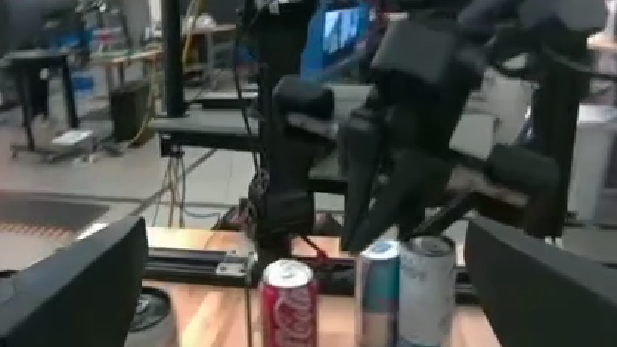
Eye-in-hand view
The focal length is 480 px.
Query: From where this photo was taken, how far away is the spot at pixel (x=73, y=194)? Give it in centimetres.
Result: 336.4 cm
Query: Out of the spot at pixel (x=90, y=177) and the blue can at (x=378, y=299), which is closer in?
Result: the blue can at (x=378, y=299)
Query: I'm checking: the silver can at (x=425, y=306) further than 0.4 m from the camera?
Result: yes
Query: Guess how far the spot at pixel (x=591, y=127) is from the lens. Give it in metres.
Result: 2.719 m
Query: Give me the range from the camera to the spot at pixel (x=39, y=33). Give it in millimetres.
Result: 3707 mm
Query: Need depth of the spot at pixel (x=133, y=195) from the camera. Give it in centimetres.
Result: 330.4 cm
